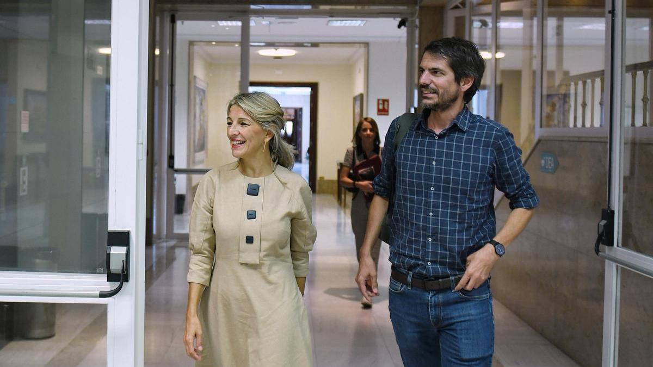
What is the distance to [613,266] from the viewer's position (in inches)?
111

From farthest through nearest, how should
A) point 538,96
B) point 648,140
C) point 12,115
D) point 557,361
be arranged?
point 538,96, point 557,361, point 648,140, point 12,115

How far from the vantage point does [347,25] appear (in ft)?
41.2

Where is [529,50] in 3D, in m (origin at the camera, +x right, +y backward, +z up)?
(1.64, -5.87, 1.08)

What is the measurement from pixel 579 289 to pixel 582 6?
6.18 ft

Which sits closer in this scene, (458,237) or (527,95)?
(458,237)

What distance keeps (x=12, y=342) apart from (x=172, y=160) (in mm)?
7291

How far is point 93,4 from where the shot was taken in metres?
2.17

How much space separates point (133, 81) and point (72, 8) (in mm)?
321

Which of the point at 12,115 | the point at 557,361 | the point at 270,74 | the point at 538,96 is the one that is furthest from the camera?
the point at 270,74

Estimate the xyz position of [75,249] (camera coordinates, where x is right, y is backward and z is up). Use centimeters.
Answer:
(-76, -220, -20)

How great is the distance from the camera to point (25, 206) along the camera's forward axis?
2201mm

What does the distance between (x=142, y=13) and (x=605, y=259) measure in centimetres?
195

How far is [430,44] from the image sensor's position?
92.7 inches

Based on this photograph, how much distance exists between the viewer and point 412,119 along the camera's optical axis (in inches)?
97.1

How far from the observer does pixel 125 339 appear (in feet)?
7.12

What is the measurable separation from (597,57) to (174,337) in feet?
11.0

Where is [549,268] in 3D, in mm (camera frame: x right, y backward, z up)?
(1558, -5078, -593)

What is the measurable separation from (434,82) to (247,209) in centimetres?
73

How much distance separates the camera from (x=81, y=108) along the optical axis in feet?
7.16

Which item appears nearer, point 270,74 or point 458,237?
point 458,237

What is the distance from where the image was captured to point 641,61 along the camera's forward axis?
2.86 m

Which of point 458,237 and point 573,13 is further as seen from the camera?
point 573,13
